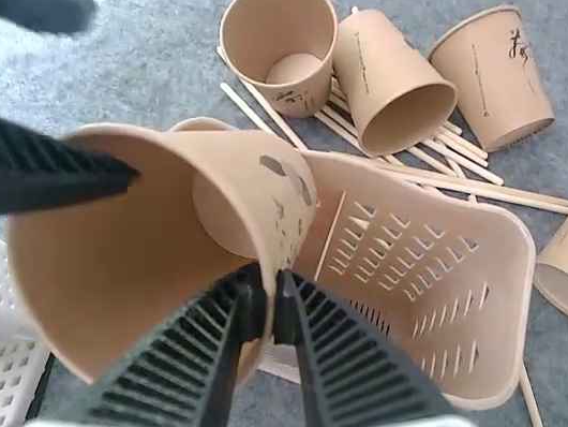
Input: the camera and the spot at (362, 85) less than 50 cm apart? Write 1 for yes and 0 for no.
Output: 1
